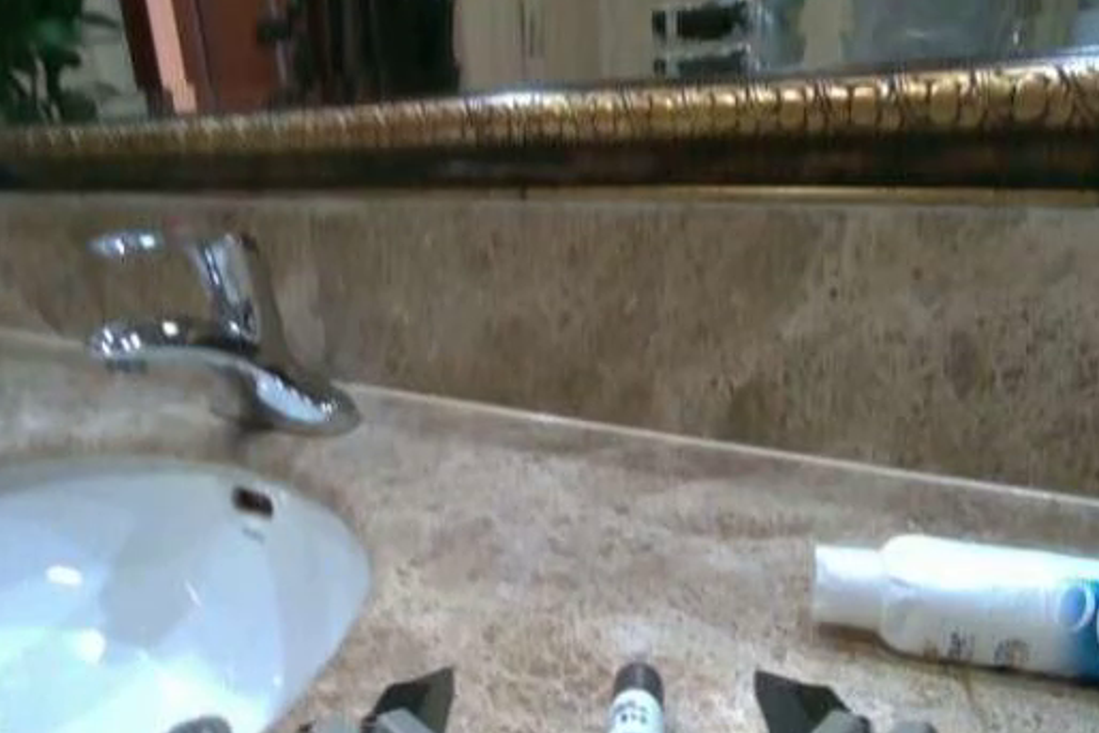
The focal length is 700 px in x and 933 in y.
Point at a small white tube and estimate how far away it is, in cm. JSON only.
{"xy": [633, 716], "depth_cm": 25.5}
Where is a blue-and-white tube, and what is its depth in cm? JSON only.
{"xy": [1005, 607], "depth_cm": 28.0}
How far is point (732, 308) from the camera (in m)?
0.46
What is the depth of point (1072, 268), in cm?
37.2
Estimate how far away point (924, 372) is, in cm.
41.5
